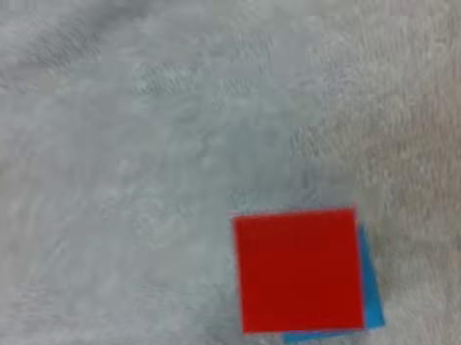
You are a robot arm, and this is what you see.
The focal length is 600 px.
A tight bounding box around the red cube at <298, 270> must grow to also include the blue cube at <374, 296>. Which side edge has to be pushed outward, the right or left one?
Right.
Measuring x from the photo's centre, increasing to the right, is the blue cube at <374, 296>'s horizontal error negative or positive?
Positive.
